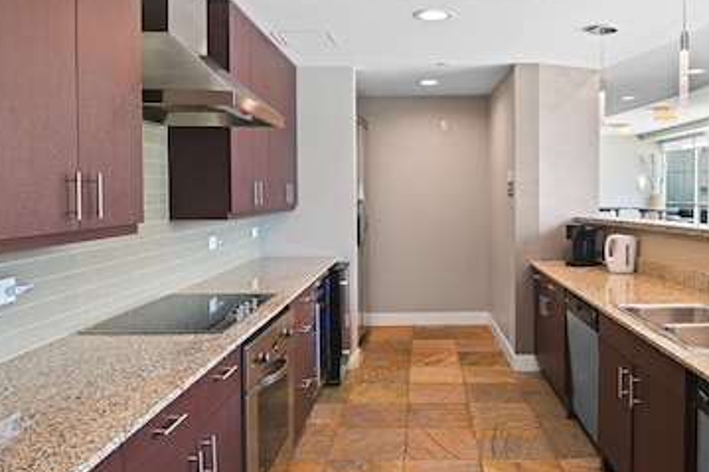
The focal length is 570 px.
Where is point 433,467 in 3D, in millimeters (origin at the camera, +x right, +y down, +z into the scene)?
(428, 1205, 2992)

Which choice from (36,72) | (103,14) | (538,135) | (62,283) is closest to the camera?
(36,72)

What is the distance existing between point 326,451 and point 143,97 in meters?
2.08

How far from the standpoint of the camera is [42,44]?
1570mm

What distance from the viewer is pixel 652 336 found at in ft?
6.64

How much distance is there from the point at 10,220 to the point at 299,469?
82.5 inches

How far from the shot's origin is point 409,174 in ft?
19.6

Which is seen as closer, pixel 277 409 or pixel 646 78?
pixel 277 409

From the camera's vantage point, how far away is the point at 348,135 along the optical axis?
4651 mm

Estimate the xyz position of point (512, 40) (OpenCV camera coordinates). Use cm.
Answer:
(109, -133, 374)

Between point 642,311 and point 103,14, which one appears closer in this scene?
point 103,14

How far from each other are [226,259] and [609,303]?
2.50 metres

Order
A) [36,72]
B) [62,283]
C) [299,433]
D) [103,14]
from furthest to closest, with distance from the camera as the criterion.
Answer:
1. [299,433]
2. [62,283]
3. [103,14]
4. [36,72]

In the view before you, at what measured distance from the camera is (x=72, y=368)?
6.19 ft

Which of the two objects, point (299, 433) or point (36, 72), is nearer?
point (36, 72)

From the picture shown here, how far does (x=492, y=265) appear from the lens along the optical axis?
563cm

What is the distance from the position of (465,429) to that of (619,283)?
128 cm

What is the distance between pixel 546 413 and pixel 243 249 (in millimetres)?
2434

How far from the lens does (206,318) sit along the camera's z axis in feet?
8.62

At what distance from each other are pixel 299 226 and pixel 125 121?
281 cm

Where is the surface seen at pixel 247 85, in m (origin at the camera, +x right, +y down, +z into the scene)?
(-0.60, -0.89, 3.44)

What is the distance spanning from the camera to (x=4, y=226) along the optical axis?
1.46 meters

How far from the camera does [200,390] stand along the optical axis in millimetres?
1867
